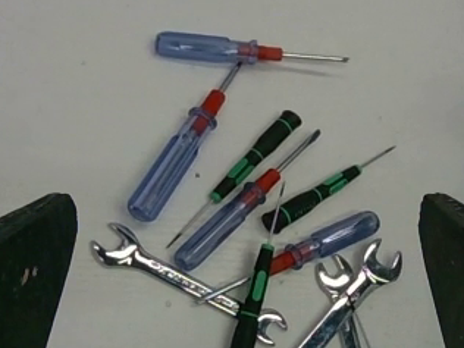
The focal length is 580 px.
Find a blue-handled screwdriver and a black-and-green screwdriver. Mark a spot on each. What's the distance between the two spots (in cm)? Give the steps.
Blue-handled screwdriver: at (149, 200), depth ≈ 39.2 cm
Black-and-green screwdriver: at (275, 134), depth ≈ 45.1 cm
Gap in the image plane ≈ 9.8 cm
Depth gap = 45.1 - 39.2 = 5.9 cm
Total distance = √(gap in the image plane² + depth gap²) = √(9.8² + 5.9²) = 11.4 cm
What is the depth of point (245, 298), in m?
0.397
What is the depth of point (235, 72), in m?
0.469
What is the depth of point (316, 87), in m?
0.495
